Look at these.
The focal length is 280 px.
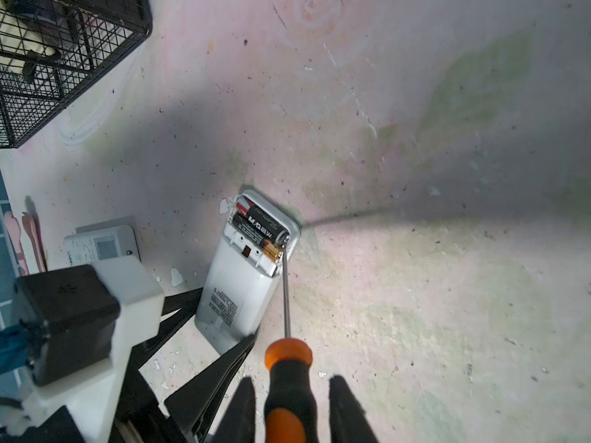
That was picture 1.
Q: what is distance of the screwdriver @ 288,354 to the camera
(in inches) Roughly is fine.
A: It's about 4 inches away.
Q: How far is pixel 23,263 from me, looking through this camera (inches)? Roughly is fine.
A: Close to 18 inches.
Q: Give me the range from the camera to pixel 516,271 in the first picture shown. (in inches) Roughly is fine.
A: That's 5 inches.
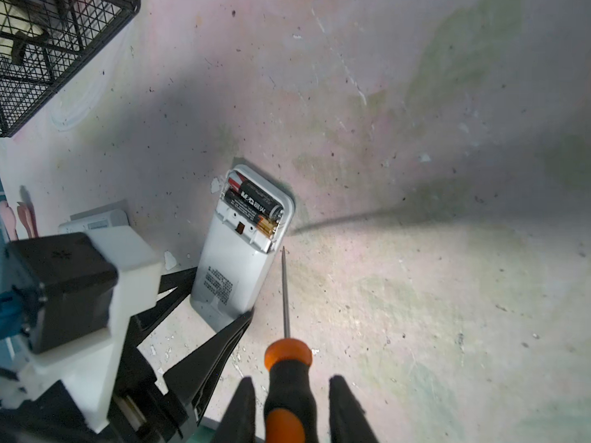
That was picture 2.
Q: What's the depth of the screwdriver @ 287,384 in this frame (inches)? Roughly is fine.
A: The screwdriver @ 287,384 sits about 3 inches away.
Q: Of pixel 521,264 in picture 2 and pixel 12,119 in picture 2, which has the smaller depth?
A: Pixel 521,264 in picture 2, by the look of it.
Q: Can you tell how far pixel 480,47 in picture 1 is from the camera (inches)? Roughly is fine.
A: 5 inches.
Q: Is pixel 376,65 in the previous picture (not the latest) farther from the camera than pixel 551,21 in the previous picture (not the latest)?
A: Yes
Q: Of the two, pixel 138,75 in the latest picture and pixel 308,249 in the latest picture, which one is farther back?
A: Pixel 138,75 in the latest picture is deeper.
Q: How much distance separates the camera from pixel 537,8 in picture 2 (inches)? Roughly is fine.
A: Roughly 4 inches from the viewpoint.
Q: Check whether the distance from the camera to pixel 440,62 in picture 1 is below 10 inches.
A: Yes
